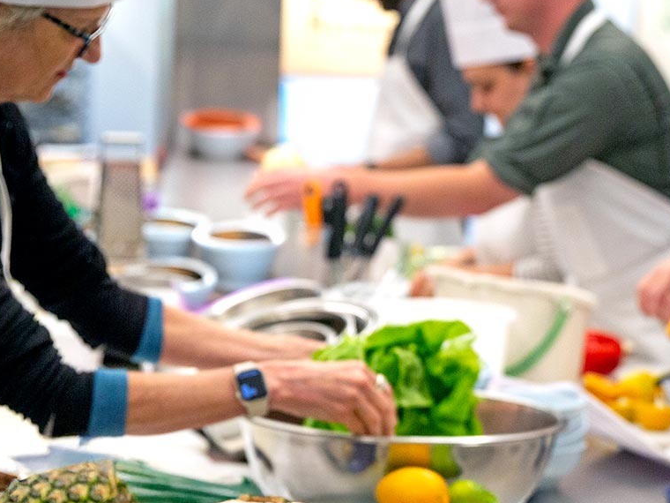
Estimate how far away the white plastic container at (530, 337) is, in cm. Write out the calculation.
Edge pixels: (425, 278), (596, 304)
Actual size ≈ 28.8 cm
Size in pixels = √((596 - 425)² + (304 - 278)²) = 173 px
Focal length ≈ 1400 px
Distance = focal length × actual size / size in pixels = 1400 × 28.8 / 173 = 233.1 cm
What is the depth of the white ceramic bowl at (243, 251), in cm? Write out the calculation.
Edge pixels: (192, 241), (283, 241)
Actual size ≈ 19.7 cm
Size in pixels = 283 - 192 = 91 px
Distance = focal length × actual size / size in pixels = 1400 × 19.7 / 91 = 303.1 cm
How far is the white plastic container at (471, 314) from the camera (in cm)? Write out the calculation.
Edge pixels: (368, 304), (510, 332)
Actual size ≈ 22.4 cm
Size in pixels = √((510 - 368)² + (332 - 304)²) = 145 px
Distance = focal length × actual size / size in pixels = 1400 × 22.4 / 145 = 216.3 cm
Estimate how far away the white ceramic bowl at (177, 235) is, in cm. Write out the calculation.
Edge pixels: (144, 221), (209, 221)
Actual size ≈ 15.4 cm
Size in pixels = 209 - 144 = 65 px
Distance = focal length × actual size / size in pixels = 1400 × 15.4 / 65 = 331.7 cm
